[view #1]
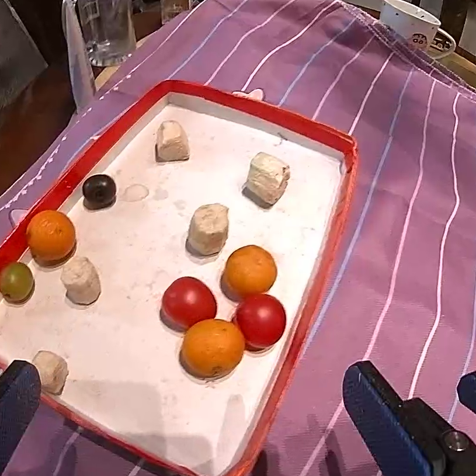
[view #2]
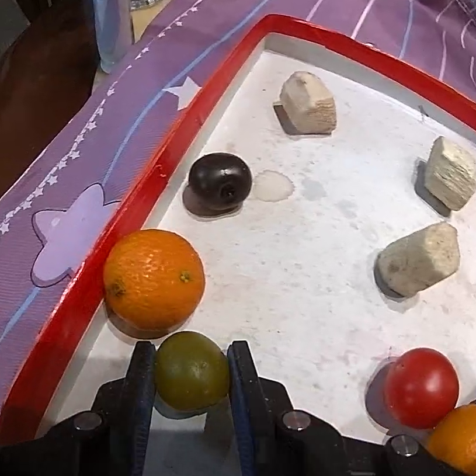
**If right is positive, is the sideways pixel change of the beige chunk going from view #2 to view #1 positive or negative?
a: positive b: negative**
b

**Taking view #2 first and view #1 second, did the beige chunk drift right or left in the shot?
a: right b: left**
b

